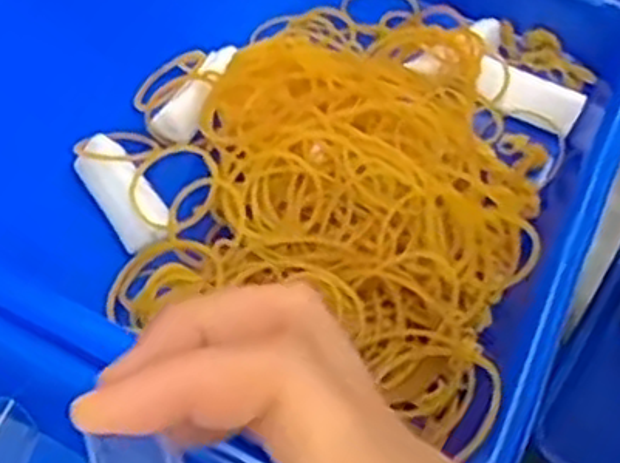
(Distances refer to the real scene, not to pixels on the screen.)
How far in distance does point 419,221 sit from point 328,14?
125 mm

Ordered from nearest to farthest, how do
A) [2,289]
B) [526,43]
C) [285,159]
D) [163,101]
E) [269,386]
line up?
[269,386], [2,289], [285,159], [163,101], [526,43]

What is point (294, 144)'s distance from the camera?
0.324 m

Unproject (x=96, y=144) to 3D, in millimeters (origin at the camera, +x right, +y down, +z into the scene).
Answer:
(-77, -32, 334)

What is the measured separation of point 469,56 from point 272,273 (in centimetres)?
13.1

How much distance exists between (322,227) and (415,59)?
0.099 meters

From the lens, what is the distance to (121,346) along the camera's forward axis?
0.921ft

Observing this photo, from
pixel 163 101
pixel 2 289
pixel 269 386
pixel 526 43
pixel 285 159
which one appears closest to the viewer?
pixel 269 386

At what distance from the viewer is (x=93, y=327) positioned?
281mm

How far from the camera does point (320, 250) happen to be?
30.8 centimetres

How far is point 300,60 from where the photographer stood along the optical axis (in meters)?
0.343

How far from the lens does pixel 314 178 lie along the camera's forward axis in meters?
0.315

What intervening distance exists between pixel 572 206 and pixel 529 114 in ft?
0.134

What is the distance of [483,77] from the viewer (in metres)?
0.373

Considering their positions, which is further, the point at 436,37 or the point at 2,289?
the point at 436,37

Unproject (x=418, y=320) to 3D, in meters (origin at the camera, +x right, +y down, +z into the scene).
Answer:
(0.034, 0.029, 0.311)

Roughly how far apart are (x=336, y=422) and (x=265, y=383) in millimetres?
16

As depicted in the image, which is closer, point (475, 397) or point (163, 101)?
point (475, 397)

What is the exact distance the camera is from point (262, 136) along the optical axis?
32.6cm

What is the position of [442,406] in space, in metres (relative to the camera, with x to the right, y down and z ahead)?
(0.041, 0.055, 0.306)

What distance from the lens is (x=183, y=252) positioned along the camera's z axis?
0.322 m

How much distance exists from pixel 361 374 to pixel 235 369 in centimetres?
3.6
